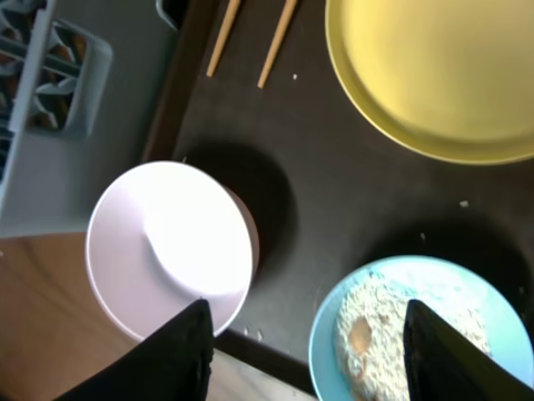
[INFO] wrist image vertical delta from the gripper axis to the yellow plate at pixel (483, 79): 46 mm up.
[INFO] approach-axis distance from the jaw tips to the yellow plate: 166 mm.
[INFO] the yellow plate offset left or right of the gripper: 112 mm to the right.
[INFO] depth of the blue bowl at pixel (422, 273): 234 mm.
